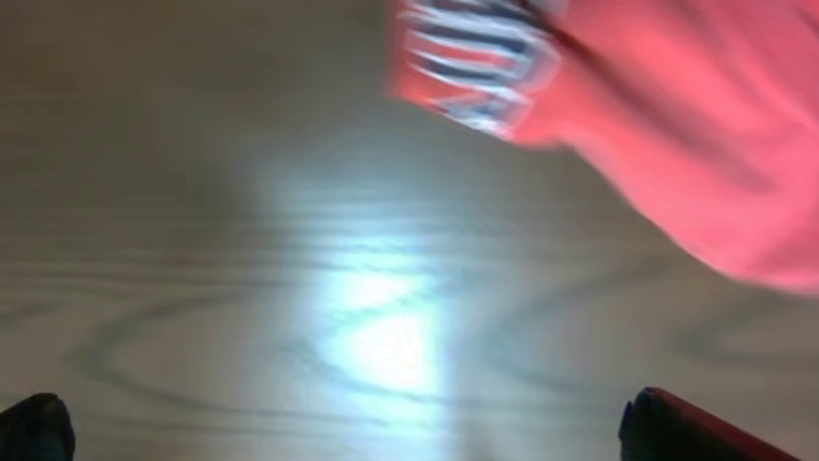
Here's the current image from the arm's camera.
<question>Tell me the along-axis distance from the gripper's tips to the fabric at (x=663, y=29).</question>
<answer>15.5 centimetres.</answer>
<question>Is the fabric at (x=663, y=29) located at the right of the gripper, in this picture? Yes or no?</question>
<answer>Yes.</answer>
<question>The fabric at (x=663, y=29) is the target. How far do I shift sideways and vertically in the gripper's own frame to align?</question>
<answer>11.9 centimetres right and 4.0 centimetres up.</answer>
